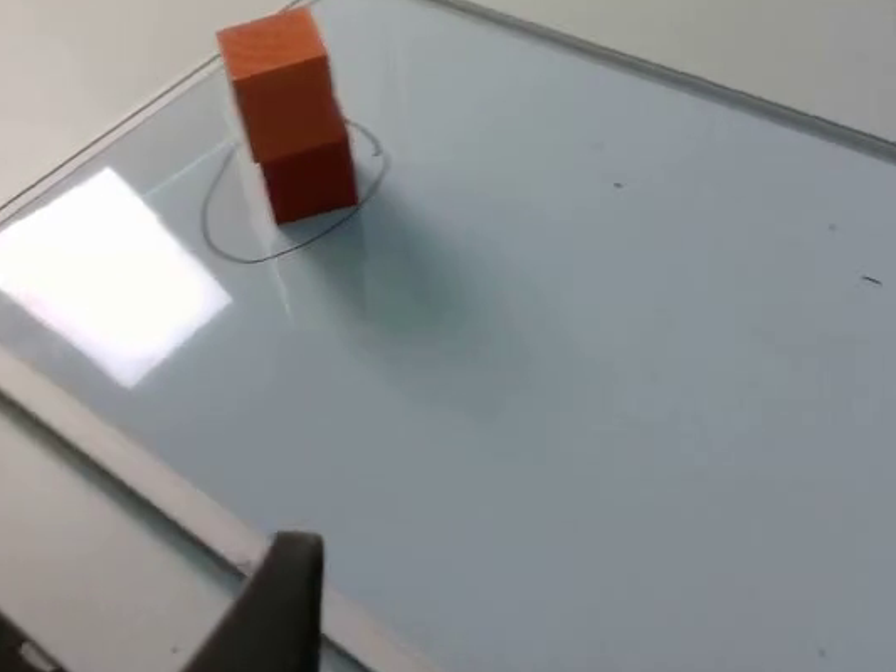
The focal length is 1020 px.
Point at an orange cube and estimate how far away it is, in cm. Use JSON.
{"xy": [276, 69], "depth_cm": 49.5}
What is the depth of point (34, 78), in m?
0.713
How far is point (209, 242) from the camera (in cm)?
57.1
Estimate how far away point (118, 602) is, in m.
0.422
